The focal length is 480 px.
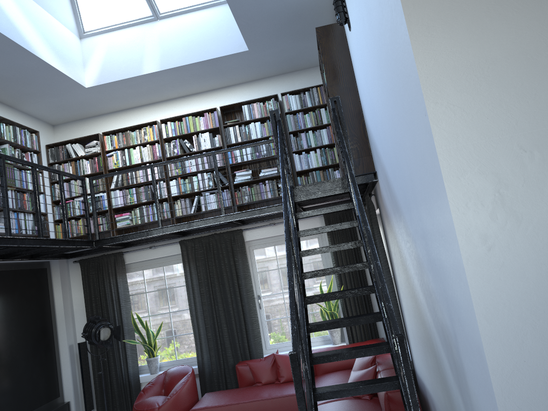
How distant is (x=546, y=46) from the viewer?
2068 millimetres

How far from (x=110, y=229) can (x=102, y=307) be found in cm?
115

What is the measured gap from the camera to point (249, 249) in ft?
22.8

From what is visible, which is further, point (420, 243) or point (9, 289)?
point (9, 289)

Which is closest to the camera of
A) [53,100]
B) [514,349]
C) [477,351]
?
[514,349]

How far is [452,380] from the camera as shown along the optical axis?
286 cm

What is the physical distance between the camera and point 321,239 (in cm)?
682

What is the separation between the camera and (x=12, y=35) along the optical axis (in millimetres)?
4848

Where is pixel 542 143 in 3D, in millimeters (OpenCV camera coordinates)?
(1148, -265, 2033)

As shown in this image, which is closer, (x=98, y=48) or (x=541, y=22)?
(x=541, y=22)

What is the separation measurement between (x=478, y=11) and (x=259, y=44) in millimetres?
4113

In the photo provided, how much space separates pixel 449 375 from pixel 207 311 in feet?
14.1

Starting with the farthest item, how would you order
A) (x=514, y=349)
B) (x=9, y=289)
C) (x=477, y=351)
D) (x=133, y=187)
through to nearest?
(x=133, y=187) > (x=9, y=289) > (x=477, y=351) > (x=514, y=349)

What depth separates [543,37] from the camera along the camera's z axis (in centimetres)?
207

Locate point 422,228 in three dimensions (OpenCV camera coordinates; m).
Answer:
(0.87, 0.13, 2.82)

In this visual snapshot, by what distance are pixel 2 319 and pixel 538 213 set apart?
5927mm

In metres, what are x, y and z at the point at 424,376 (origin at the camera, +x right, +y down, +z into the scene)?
(1.29, 1.46, 4.13)

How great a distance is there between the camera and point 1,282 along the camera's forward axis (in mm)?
5877

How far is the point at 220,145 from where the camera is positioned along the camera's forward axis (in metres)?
6.76

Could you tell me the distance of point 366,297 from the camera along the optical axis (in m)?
6.42

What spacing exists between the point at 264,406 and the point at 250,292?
1.60 metres

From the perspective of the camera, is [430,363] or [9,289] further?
[9,289]

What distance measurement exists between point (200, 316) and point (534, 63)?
5.57 metres
